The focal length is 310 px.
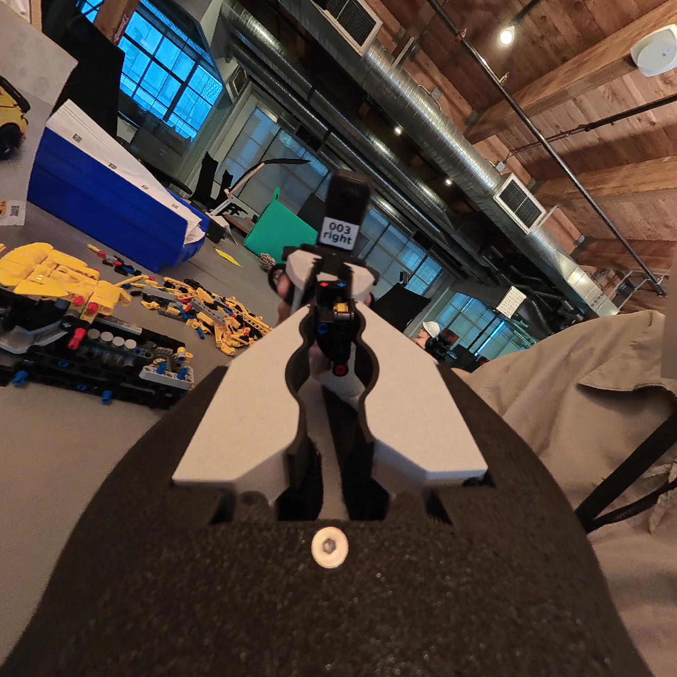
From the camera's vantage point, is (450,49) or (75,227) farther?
(450,49)

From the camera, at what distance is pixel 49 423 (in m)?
0.189

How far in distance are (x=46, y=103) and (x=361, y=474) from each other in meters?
0.514

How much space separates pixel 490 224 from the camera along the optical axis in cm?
498.9

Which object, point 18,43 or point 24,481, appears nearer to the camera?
point 24,481

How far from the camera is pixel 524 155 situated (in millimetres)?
3828

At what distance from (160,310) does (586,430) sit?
1.677 feet

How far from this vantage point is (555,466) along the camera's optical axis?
32.4 centimetres

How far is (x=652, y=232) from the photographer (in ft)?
11.372

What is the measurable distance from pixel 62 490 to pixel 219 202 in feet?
12.193

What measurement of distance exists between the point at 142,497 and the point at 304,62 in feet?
19.727

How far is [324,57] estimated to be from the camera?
4.197 m

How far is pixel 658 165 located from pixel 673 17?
1359mm

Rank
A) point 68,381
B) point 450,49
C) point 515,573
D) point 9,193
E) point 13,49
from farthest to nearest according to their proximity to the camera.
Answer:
point 450,49, point 9,193, point 13,49, point 68,381, point 515,573

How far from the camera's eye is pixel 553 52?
8.548ft

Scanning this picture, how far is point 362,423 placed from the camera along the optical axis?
0.077 metres

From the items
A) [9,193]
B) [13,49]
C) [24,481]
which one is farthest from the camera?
[9,193]

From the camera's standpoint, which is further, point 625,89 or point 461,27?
point 461,27

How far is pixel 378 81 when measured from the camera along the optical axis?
10.349 ft

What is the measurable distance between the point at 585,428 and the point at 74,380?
0.466 meters

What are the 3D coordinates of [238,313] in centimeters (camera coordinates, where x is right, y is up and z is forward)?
(-16.5, 4.2, 50.5)

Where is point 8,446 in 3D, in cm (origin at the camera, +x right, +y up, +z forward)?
(-17.8, -5.8, 16.5)

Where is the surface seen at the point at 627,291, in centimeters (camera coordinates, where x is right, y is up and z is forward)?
(399.9, 65.2, 425.4)
